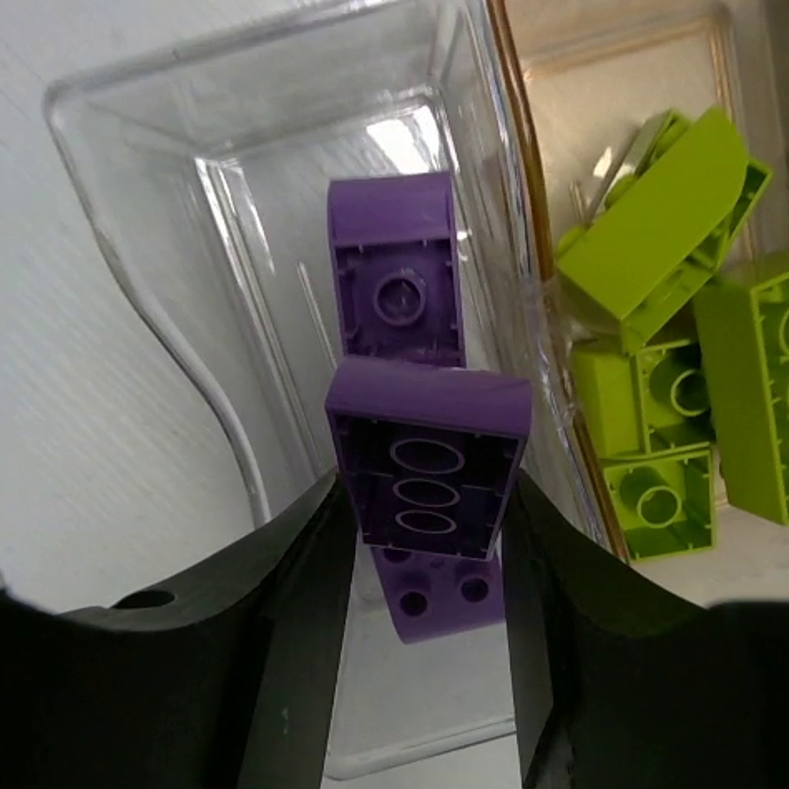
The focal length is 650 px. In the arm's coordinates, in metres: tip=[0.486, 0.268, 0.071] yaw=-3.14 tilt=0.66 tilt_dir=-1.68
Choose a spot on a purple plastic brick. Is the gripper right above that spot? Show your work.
Purple plastic brick: pixel (424, 474)
Going straight down, the gripper lands at: (429, 480)
Gap right in the image ≈ -0.003 m
Gap up in the image ≈ 0.011 m
Image right, in the arm's axes = (cos(yaw), sin(yaw)) = (cos(-3.14), sin(-3.14)) = (-1.000, -0.002)
Image up, in the arm's axes = (-sin(yaw), cos(yaw)) = (0.002, -1.000)
Move = gap right * image right + gap up * image up = -0.003 * (-1.000, -0.002) + 0.011 * (0.002, -1.000) = (0.003, -0.011) m
Target = tip + move = (0.486, 0.268) + (0.003, -0.011) = (0.489, 0.257) m
Distance to move = sqrt(0.003^2 + (-0.011)^2) = 0.011 m
Lined up (within 0.02 m)? 0.011 < 0.02, so yes
